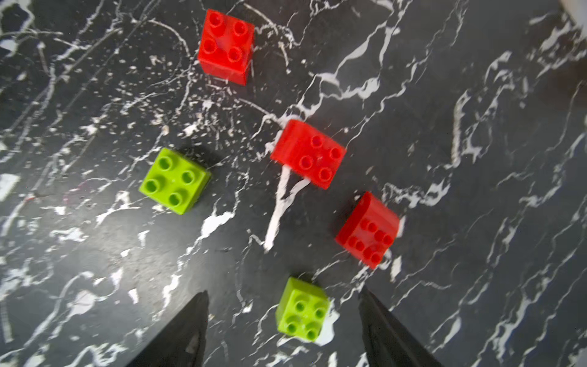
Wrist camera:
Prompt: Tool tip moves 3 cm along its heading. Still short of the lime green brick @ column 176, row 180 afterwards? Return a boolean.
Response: True

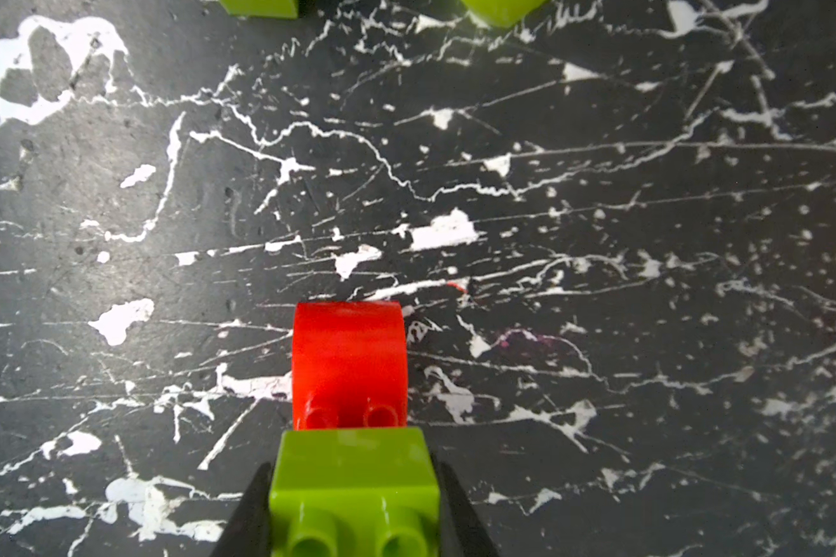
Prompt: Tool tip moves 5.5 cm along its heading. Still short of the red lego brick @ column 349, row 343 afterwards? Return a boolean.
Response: False

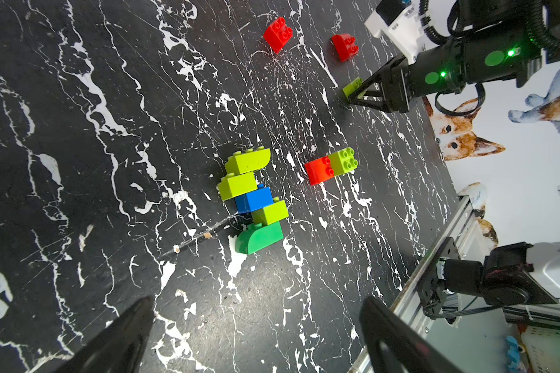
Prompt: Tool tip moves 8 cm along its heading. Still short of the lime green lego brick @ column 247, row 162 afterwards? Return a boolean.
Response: True

